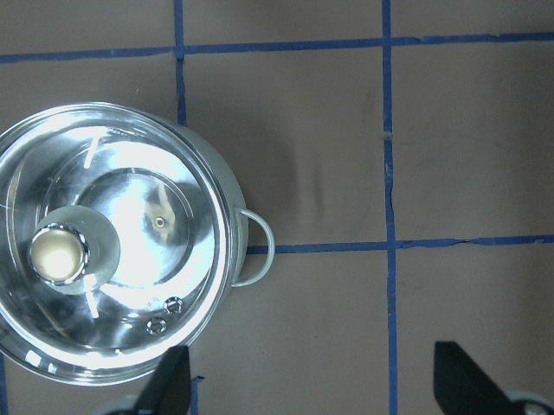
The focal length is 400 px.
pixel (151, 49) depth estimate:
46.8 centimetres
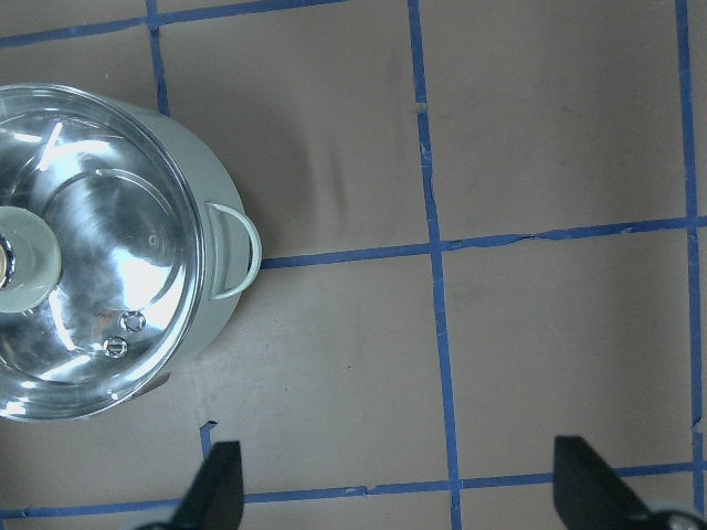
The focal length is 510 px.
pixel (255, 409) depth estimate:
51.2 centimetres
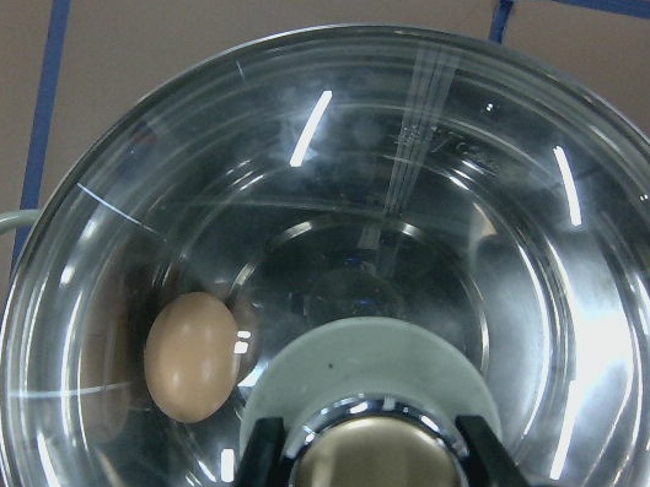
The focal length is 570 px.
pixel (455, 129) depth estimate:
22.1 centimetres
